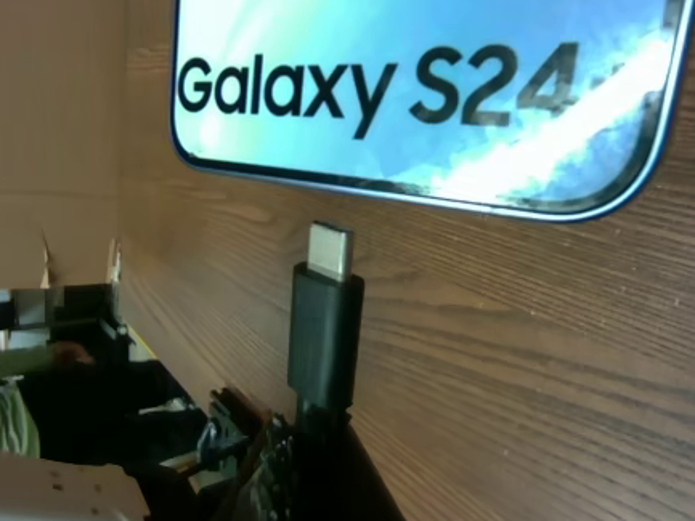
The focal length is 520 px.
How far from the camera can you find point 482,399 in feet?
1.017

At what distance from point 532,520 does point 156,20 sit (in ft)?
2.289

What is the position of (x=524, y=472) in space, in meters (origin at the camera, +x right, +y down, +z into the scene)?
(0.097, 0.117, 0.291)

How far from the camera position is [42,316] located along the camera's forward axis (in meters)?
3.316

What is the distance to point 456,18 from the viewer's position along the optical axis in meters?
0.061

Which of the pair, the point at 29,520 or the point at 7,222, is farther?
the point at 7,222

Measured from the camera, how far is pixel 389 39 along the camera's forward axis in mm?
66

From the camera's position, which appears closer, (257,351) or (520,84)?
(520,84)

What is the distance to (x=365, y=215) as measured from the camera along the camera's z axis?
0.381 m

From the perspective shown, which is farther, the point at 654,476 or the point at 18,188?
the point at 18,188

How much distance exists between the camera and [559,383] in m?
0.273

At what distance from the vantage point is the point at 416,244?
13.51 inches

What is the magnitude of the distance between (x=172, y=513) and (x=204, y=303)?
28.9cm

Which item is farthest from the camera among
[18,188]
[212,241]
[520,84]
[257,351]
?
[18,188]

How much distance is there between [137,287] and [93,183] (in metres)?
0.181

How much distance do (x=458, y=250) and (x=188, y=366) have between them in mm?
438

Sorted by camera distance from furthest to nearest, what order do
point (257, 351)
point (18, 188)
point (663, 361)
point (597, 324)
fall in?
point (18, 188) → point (257, 351) → point (597, 324) → point (663, 361)

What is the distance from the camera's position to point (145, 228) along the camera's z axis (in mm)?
744

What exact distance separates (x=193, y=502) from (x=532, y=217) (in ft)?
1.217

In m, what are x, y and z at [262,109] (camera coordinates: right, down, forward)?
(-0.013, -0.023, 0.078)

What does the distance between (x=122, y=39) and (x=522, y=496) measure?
79.3 cm

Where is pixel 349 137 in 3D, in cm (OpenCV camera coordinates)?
(0.0, -1.7, 7.0)

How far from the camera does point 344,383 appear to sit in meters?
0.087
